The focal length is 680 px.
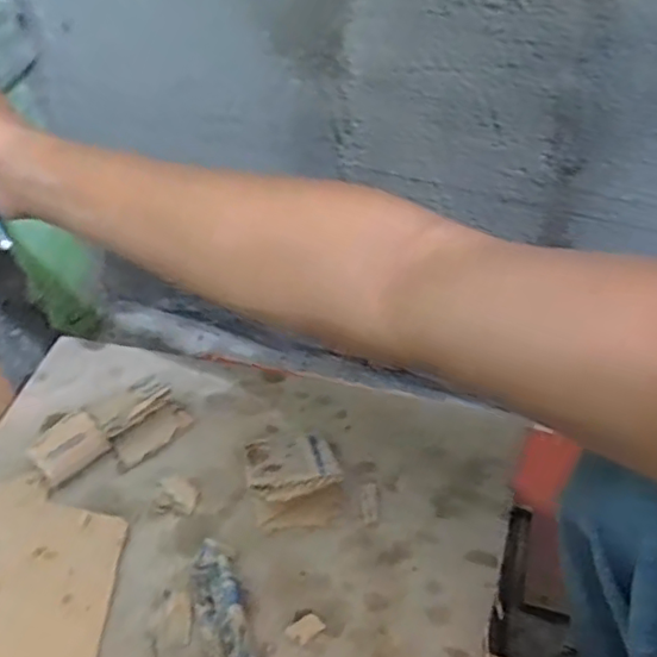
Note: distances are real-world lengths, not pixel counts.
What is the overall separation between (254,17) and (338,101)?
0.087 meters

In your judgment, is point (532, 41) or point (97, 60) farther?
point (97, 60)

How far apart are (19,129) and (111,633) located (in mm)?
306

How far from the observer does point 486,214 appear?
22.55 inches

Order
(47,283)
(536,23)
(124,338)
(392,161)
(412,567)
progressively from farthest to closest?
(124,338) → (47,283) → (392,161) → (536,23) → (412,567)

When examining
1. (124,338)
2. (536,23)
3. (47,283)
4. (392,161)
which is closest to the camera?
(536,23)

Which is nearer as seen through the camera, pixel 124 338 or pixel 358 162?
pixel 358 162

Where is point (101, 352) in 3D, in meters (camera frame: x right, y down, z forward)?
(-0.179, 0.019, 0.534)

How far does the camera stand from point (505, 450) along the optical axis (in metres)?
0.464

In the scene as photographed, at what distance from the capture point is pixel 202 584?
15.37 inches

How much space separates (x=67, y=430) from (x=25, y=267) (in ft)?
0.983

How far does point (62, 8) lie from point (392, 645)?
53.3 cm

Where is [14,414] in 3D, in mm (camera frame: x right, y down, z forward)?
(-233, 64, 500)

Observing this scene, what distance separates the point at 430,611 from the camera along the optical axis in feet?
1.278

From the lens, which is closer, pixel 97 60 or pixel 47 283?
pixel 97 60

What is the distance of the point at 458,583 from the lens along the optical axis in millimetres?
400

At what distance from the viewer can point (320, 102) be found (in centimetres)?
54.2

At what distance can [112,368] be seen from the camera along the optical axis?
51.7 cm

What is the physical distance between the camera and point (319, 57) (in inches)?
20.23

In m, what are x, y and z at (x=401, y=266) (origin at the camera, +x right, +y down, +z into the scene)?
(0.035, -0.030, 0.327)

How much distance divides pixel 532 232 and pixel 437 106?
136 millimetres

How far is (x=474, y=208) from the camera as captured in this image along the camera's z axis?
0.573 m

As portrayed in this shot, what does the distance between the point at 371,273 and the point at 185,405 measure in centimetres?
21.6
